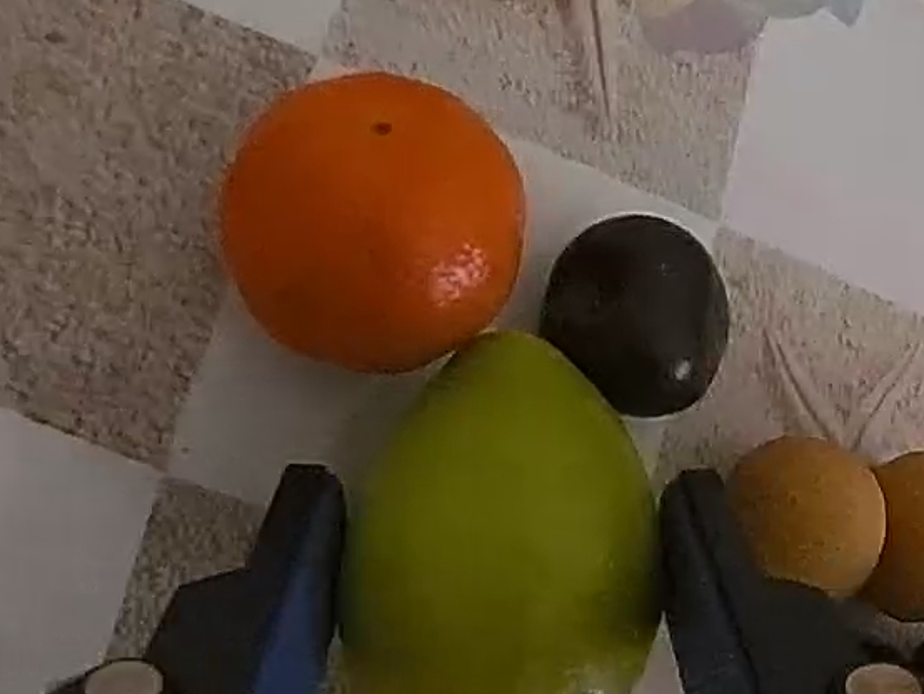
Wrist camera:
Ranked by vertical place in the image, with rank 1 nearest the top edge, which of the tangerine seen at [374, 204] or the green mango seen at [504, 521] has the lower-numbered rank? -> The tangerine.
Were the wrist camera rolled upside down about its lens axis, would the tangerine seen at [374, 204] show up to the right or left of the dark fruit seen at [634, 311]? -> Right.
After a quarter turn clockwise, is the tangerine seen at [374, 204] below or above the dark fruit seen at [634, 311]? -> Above.
Suppose the picture is drawn on a screen starting at its bottom row. Which shows up first, the green mango seen at [504, 521] or the dark fruit seen at [634, 311]? -> The green mango.
Ranking the objects by how close they appear to the image's bottom edge, closest first, does the tangerine seen at [374, 204] rank above the dark fruit seen at [634, 311]? -> No.
